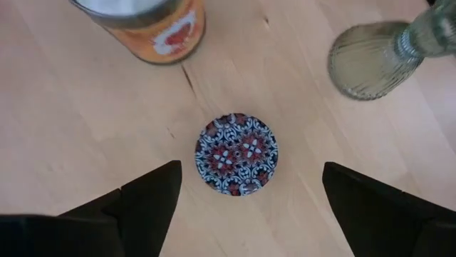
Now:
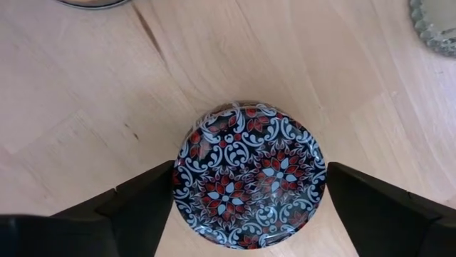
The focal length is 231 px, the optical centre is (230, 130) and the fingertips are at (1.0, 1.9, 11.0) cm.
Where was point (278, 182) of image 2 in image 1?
[251, 152]
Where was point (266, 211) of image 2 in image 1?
[244, 170]
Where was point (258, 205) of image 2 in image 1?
[240, 165]
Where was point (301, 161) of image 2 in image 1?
[263, 142]
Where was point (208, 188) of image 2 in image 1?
[214, 152]
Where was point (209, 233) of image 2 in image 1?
[212, 180]
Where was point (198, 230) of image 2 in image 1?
[206, 178]
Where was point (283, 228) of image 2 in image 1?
[254, 181]
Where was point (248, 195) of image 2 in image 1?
[234, 158]
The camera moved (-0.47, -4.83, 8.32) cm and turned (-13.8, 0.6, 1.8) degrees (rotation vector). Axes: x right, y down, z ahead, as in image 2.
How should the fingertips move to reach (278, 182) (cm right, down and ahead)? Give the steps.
Match in image 1: (251, 152)
Lens distortion: small
With the camera's turn undone = (251, 152) rotated by (13.8, -0.6, -1.8) degrees = (248, 95)
Shift in y = 95 - 182 = -87 px
Pixels from centre = 95 - 130 = -35 px
Depth = (focal length × move down - pixels from centre × move ahead) / shift = (231 × (-4.83) - (-35) × 8.32) / (-87) = (-1115.73 - (-291.2)) / (-87) = -824.53 / (-87) = 9.5 cm
Right of the camera = (x - centre x) × depth / focal length = (278 - 230) × 9.5 / 231 = 2.0 cm
Down from the camera = (y - centre y) × depth / focal length = (182 - 130) × 9.5 / 231 = 2.1 cm
From the fingertips = (right, down, depth) - fingertips = (2.0, 2.1, 9.5) - (1.0, 1.9, 11.0) = (1.0, 0.2, -1.5) cm
Between the fingers? yes
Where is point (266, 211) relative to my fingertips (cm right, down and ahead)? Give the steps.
Match in image 1: (244, 170)
Lens distortion: small
With the camera's turn undone = (244, 170) rotated by (13.8, -0.6, -1.8) degrees = (242, 114)
Shift in y = 114 - 211 = -97 px
Pixels from centre = 114 - 130 = -16 px
Depth = (focal length × move down - pixels from centre × move ahead) / shift = (231 × (-4.83) - (-16) × 8.32) / (-97) = (-1115.73 - (-133.12)) / (-97) = -982.61 / (-97) = 10.1 cm
Right of the camera = (x - centre x) × depth / focal length = (266 - 230) × 10.1 / 231 = 1.6 cm
Down from the camera = (y - centre y) × depth / focal length = (211 - 130) × 10.1 / 231 = 3.5 cm
From the fingertips = (right, down, depth) - fingertips = (1.6, 3.5, 10.1) - (1.0, 1.9, 11.0) = (0.6, 1.6, -0.9) cm
Between the fingers? maybe
